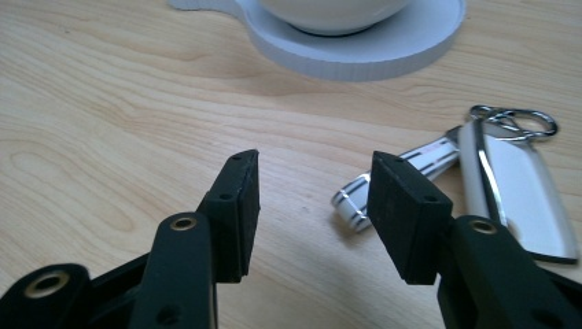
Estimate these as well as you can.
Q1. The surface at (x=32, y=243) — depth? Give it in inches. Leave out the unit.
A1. 5.9

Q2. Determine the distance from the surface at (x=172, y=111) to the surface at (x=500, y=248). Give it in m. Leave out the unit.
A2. 0.187

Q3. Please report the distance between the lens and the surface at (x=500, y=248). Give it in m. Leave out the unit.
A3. 0.060

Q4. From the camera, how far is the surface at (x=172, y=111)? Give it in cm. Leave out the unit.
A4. 19.4

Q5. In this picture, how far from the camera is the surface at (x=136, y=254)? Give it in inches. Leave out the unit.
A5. 5.6

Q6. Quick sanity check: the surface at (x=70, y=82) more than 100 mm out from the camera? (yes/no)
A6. Yes

